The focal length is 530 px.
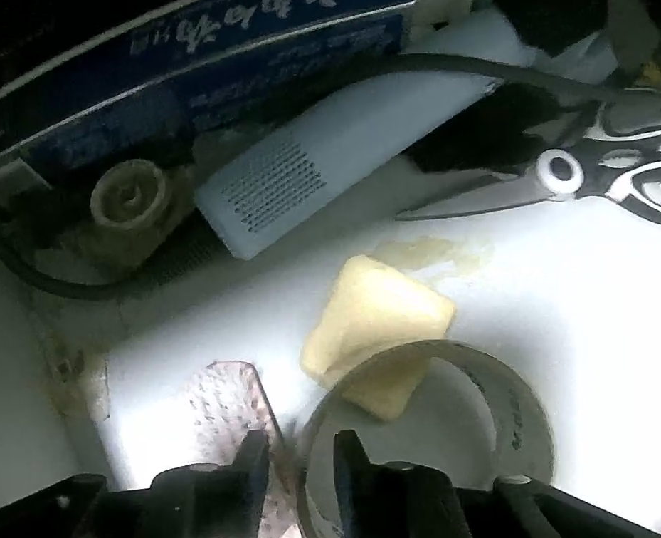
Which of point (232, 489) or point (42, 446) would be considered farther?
point (42, 446)

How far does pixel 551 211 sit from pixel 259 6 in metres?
0.17

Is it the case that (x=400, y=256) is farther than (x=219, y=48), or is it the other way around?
(x=400, y=256)

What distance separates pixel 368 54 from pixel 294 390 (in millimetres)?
152

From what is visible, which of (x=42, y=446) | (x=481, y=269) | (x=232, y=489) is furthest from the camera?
(x=481, y=269)

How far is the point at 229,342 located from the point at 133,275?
0.05 meters

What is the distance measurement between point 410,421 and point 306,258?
0.271ft

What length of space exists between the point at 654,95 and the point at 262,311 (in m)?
0.25

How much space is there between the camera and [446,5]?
22.1 centimetres

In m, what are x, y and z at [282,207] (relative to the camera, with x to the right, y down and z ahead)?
(-0.020, -0.025, 0.216)

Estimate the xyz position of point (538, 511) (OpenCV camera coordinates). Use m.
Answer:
(0.036, 0.041, 0.080)

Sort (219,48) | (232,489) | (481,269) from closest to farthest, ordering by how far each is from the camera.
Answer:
(232,489)
(219,48)
(481,269)

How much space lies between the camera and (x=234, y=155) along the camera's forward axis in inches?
9.36

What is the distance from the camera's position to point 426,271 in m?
0.23

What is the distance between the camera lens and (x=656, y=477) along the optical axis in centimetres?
19.8

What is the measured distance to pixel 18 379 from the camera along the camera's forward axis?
183 millimetres

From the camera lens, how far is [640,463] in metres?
0.20

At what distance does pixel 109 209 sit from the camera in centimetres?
22.6

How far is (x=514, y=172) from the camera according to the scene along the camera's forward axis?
246 millimetres

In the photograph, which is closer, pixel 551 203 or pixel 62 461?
pixel 62 461

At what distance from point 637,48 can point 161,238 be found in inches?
9.47

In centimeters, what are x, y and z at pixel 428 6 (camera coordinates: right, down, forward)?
(4.5, -11.9, 21.7)

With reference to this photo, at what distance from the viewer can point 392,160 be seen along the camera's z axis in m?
0.25
